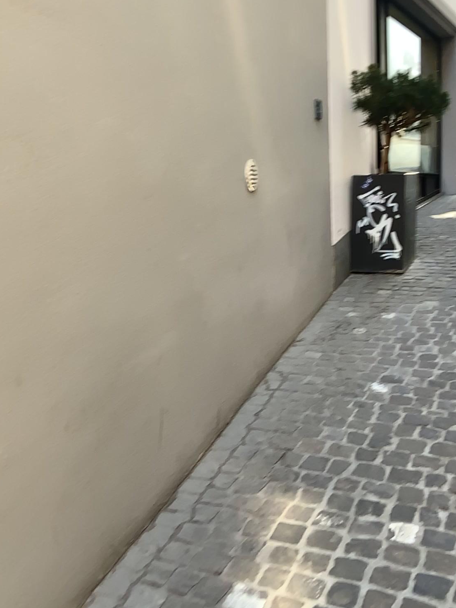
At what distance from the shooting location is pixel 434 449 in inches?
98.2

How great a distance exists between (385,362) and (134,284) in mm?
1736

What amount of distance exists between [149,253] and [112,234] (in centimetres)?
24

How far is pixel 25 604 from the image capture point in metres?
1.64

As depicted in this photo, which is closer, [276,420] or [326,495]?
[326,495]

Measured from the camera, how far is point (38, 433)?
167 cm

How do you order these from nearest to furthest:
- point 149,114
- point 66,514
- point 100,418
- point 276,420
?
point 66,514 → point 100,418 → point 149,114 → point 276,420

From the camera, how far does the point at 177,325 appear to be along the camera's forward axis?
7.92 feet

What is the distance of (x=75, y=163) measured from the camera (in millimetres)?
1788

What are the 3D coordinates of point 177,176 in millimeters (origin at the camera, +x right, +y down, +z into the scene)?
(-183, -465, 2392)

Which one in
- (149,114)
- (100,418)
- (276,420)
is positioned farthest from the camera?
(276,420)

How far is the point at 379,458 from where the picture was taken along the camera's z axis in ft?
8.11

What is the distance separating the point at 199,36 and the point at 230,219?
76cm

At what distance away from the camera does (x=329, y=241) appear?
15.5 feet

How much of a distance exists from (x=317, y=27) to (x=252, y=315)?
223cm

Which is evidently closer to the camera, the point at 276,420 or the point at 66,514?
the point at 66,514

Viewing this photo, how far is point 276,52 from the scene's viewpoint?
11.4ft

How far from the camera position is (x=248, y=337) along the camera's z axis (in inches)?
123

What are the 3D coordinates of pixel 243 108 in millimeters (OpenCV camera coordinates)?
(69, -905, 3027)

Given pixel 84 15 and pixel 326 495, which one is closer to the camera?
pixel 84 15

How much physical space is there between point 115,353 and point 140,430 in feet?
1.04

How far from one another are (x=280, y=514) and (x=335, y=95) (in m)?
3.43

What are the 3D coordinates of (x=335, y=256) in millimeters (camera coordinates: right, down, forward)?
(804, -352, 4917)
